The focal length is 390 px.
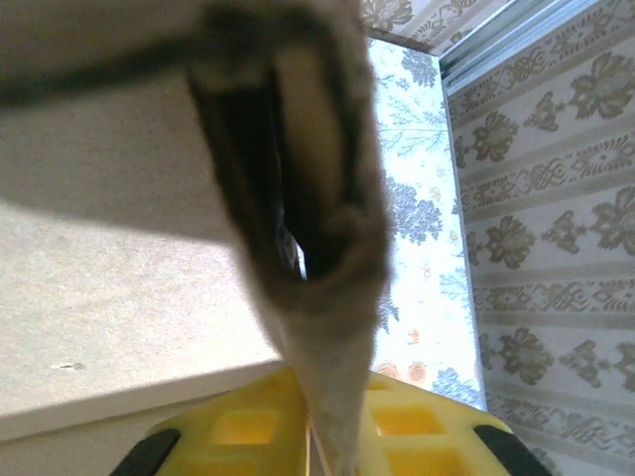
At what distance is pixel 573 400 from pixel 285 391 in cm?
46.3

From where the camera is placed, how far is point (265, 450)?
0.192ft

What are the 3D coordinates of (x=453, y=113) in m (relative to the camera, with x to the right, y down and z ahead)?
(0.198, -0.185, 0.573)

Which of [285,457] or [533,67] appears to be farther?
[533,67]

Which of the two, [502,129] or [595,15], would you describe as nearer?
[595,15]

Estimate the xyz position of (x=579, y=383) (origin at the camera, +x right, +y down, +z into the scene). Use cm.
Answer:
(27.7, 15.6, 40.9)

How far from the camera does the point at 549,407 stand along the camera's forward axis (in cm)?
43.9

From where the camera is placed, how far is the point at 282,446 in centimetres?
5.9

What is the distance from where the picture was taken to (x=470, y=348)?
46.1cm

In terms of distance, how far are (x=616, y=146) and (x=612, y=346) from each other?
0.654 ft

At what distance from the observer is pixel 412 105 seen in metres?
0.48

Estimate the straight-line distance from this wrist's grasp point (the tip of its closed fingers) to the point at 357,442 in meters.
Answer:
0.04

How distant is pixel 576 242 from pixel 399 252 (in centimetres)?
19.0

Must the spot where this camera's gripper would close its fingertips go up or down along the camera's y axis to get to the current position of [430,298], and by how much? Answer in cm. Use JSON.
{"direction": "down", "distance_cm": 3.5}

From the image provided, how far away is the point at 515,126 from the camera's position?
483mm

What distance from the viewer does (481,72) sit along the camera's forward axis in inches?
20.66

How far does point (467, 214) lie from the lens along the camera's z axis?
21.67 inches

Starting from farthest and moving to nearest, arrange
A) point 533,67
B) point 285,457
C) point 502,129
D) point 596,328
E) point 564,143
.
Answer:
point 502,129
point 533,67
point 564,143
point 596,328
point 285,457

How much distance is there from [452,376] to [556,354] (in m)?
0.12

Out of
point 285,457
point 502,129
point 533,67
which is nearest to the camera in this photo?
point 285,457

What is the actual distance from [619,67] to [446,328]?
1.048ft

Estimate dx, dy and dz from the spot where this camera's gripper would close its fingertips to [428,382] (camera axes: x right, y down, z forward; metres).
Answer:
(0.117, 0.124, 0.332)

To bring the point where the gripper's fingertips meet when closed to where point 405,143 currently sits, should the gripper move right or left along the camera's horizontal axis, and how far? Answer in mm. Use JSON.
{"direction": "right", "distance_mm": 101}

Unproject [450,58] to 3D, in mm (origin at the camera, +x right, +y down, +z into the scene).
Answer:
(179, -247, 528)

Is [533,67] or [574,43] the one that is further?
[533,67]

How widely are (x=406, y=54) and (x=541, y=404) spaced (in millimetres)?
456

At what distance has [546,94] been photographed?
0.45m
